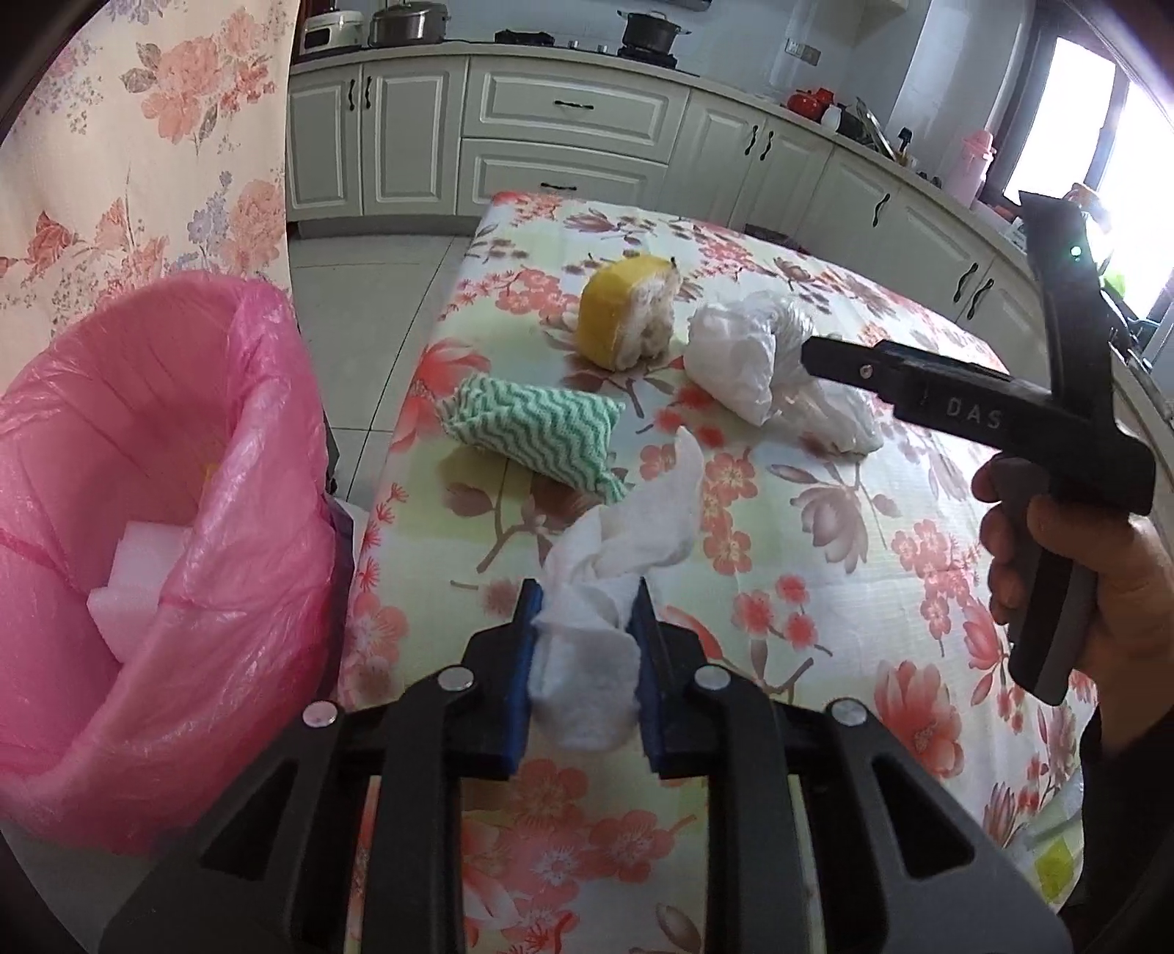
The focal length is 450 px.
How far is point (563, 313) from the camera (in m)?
0.273
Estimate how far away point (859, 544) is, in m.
0.208
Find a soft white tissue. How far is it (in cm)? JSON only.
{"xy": [585, 671], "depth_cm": 9.3}
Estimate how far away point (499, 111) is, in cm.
111.1
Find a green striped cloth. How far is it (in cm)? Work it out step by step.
Position in the image: (556, 432)
Edge pixels: (524, 465), (556, 388)
Apparent size = √((556 − 524)² + (465 − 388)²) = 83 px
Actual size ≈ 3.4 cm
Distance from the camera = focal length × actual size ÷ apparent size = 450 × 3.4 ÷ 83 = 18.4 cm
